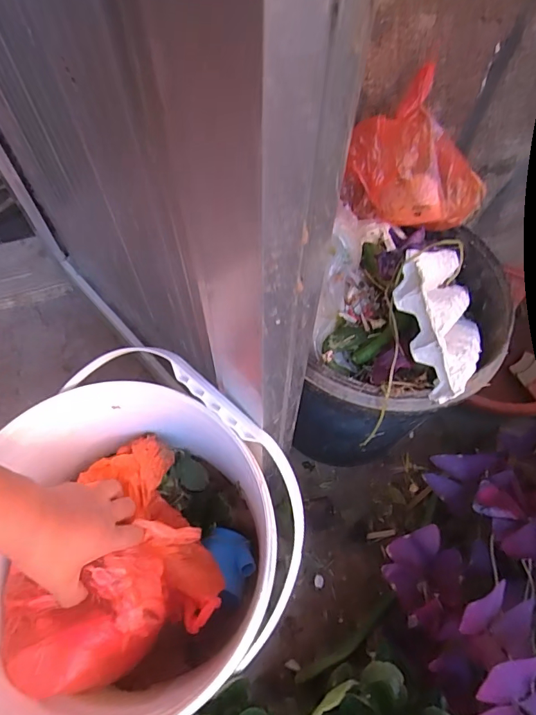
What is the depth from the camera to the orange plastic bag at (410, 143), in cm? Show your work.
Edge pixels: (429, 61), (429, 230)
Physical size parallel to the image plane ≈ 19.8 cm
Size in pixels = 230 - 61 = 169 px
Focal length ≈ 440 px
Distance from the camera = focal length * physical size / size in pixels = 440 * 19.8 / 169 = 51.6 cm
